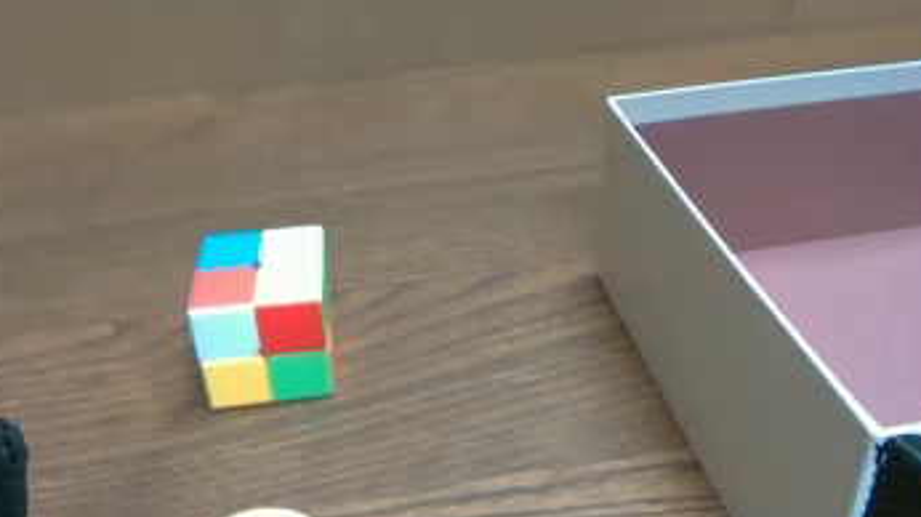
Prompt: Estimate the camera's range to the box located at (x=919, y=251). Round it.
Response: 41 centimetres

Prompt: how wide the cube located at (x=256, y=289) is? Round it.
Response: 5 centimetres

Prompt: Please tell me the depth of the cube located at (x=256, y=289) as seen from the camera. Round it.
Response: 32 centimetres

